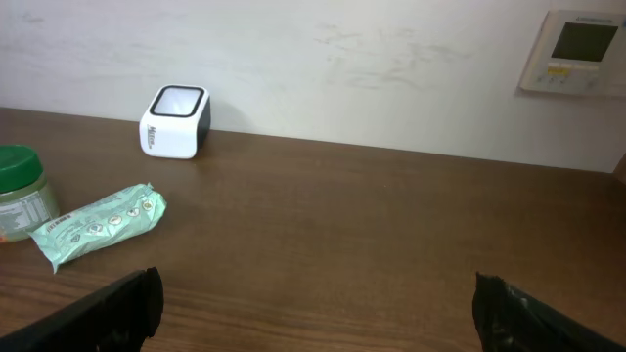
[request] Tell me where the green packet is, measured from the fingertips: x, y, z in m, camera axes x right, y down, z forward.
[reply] (-0.196, 0.007, 0.238)
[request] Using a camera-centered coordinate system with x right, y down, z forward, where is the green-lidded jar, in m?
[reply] (-0.286, 0.035, 0.321)
